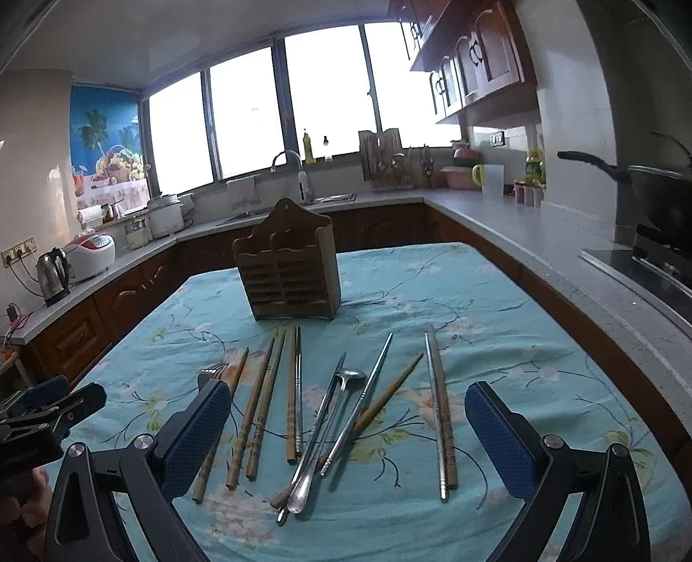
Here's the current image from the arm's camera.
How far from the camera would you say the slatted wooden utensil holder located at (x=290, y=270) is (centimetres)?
40.7cm
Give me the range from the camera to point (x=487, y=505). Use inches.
5.2in
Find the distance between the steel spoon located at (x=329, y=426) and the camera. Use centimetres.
23.3cm
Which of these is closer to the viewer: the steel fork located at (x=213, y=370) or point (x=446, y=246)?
The steel fork located at (x=213, y=370)
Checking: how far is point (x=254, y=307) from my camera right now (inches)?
17.7in
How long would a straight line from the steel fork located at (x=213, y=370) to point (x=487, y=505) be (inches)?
13.7in
